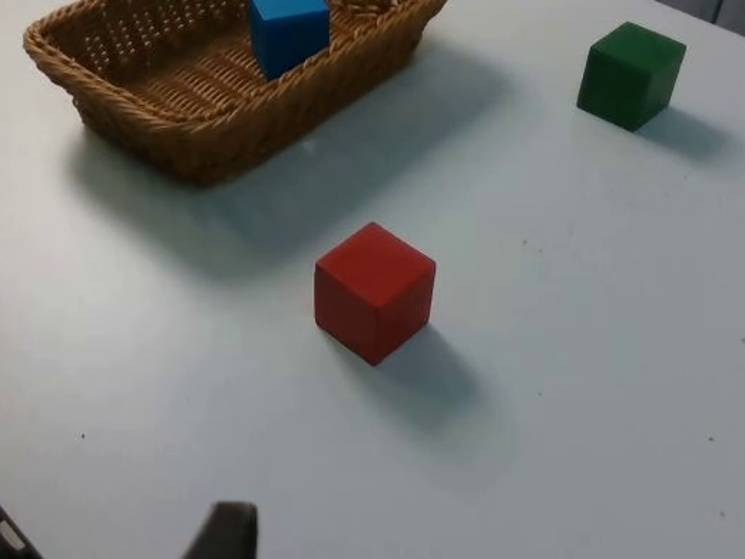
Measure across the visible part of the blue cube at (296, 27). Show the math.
True size ≈ 5.8 cm
Edge pixels: (252, 35), (328, 22)
Size in the image = √((328 − 252)² + (35 − 22)²) = 77 px
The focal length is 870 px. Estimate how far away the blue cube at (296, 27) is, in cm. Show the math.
Depth = focal length × true size ÷ size in the image = 870 × 5.8 ÷ 77 = 65.5 cm
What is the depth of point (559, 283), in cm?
53.9
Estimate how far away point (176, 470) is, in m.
0.457
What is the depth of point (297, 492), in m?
0.446
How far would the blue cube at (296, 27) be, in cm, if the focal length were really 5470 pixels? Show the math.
Depth = focal length × true size ÷ size in the image = 5470 × 5.8 ÷ 77 = 412.0 cm
